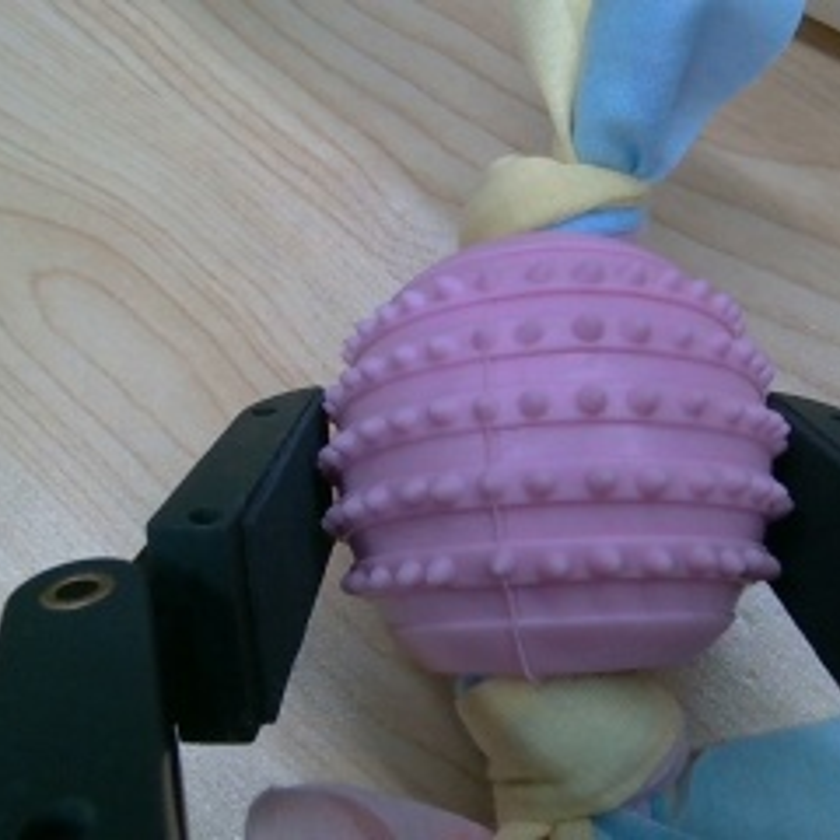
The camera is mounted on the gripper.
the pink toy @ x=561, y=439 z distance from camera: 2.7 in
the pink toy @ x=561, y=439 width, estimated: 1.9 in
